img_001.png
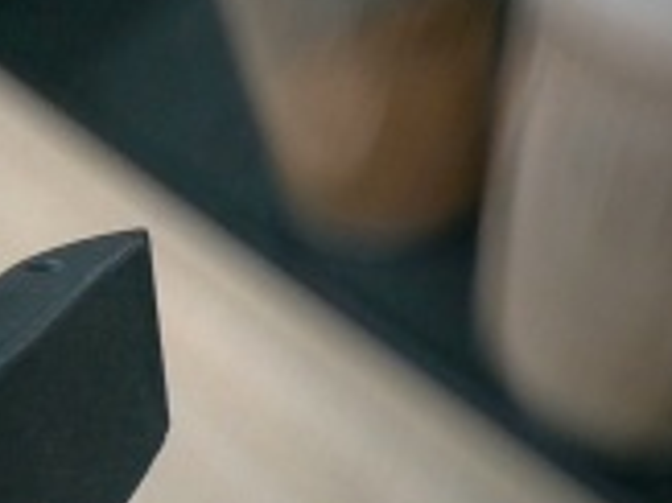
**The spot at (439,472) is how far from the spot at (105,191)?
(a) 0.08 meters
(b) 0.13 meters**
(b) 0.13 meters

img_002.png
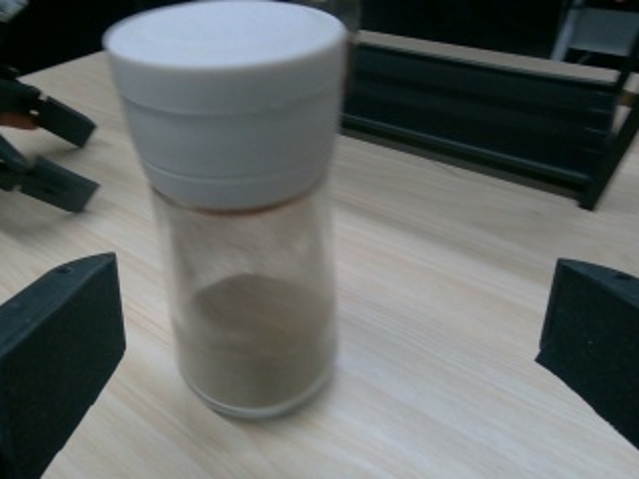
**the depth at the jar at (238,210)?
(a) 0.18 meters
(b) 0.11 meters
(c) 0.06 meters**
(b) 0.11 meters

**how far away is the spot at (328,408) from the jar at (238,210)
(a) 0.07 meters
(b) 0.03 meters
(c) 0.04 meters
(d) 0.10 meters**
(d) 0.10 meters

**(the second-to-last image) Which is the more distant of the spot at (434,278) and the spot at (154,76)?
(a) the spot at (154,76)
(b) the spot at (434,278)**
(a) the spot at (154,76)

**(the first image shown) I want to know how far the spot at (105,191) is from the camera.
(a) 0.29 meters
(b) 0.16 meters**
(a) 0.29 meters

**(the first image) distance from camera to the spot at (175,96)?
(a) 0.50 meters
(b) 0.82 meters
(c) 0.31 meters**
(c) 0.31 meters

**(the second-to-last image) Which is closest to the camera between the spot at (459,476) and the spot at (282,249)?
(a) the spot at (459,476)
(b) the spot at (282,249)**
(a) the spot at (459,476)

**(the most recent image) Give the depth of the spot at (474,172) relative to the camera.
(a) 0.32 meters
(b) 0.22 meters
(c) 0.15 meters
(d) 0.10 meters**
(a) 0.32 meters

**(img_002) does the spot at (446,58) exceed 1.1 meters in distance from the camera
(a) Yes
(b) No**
(b) No

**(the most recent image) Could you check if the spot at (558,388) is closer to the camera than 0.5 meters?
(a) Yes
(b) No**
(a) Yes

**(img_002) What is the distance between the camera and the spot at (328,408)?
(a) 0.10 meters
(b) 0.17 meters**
(b) 0.17 meters

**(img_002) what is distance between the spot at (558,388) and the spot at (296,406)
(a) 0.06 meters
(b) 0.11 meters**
(b) 0.11 meters

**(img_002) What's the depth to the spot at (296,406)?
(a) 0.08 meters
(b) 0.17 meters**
(b) 0.17 meters

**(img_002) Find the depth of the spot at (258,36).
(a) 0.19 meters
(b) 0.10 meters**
(b) 0.10 meters

